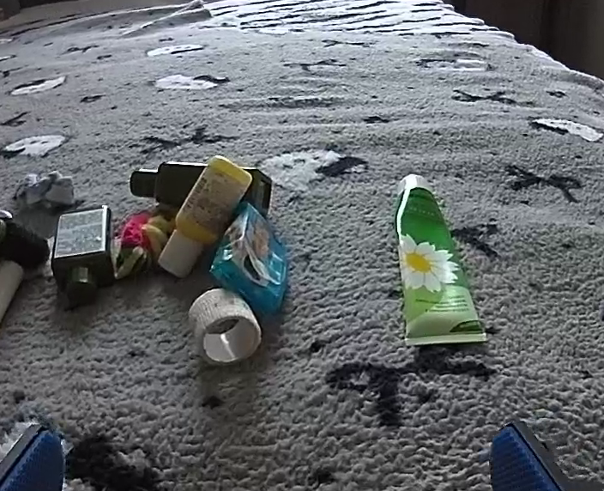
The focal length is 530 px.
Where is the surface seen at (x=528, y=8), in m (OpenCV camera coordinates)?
(0.777, -0.816, 1.558)

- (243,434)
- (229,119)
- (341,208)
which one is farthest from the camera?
(229,119)

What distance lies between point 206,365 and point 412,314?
0.118 meters

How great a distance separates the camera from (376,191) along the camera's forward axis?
43.0 cm

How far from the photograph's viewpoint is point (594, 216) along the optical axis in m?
0.418

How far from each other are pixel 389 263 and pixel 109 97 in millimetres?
466

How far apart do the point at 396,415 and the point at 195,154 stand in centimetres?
33.2

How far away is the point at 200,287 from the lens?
0.330m

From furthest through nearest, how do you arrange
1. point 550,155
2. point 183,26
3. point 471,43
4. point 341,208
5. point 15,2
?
point 15,2 → point 183,26 → point 471,43 → point 550,155 → point 341,208

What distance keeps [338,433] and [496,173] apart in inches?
12.77

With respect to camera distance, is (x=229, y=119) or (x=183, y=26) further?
(x=183, y=26)

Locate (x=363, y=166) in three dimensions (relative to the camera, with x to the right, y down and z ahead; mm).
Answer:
(55, -71, 467)

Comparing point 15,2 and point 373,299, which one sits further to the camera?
point 15,2

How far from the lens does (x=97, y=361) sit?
0.896ft

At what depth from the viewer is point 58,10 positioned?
138.6 cm

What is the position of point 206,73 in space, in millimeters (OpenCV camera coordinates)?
(-129, -239, 697)

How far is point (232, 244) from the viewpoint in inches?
11.69

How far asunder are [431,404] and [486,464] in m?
0.042

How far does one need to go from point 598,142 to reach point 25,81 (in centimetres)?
82.4

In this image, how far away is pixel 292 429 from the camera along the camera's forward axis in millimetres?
236

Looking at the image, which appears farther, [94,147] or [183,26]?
[183,26]

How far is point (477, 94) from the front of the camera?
2.119 ft

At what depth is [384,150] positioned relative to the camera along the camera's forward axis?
495 mm
